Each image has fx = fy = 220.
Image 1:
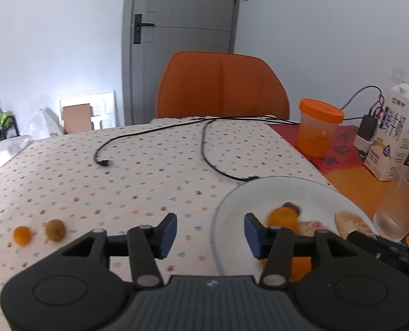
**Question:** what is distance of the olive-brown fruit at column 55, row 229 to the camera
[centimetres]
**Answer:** 19.7 cm

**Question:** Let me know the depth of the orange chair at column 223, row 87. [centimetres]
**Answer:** 73.3 cm

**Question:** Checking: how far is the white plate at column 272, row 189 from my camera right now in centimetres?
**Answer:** 27.3 cm

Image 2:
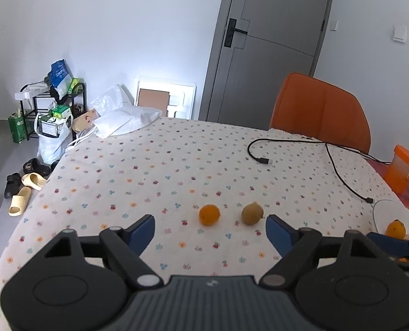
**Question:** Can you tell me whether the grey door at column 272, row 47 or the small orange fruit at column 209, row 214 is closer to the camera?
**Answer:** the small orange fruit

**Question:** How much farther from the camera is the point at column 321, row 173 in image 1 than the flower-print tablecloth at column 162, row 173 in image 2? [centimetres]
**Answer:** 5.8 cm

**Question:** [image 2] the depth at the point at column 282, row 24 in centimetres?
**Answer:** 133.8 cm

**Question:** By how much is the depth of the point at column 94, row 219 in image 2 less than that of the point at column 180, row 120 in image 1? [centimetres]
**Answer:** 33.6 cm

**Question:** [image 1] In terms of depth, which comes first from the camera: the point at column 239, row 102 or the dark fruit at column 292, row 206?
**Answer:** the dark fruit at column 292, row 206

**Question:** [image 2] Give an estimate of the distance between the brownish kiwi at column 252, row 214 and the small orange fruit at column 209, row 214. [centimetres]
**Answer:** 5.4 cm

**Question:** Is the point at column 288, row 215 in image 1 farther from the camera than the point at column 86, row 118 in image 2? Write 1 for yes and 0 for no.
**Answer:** 0

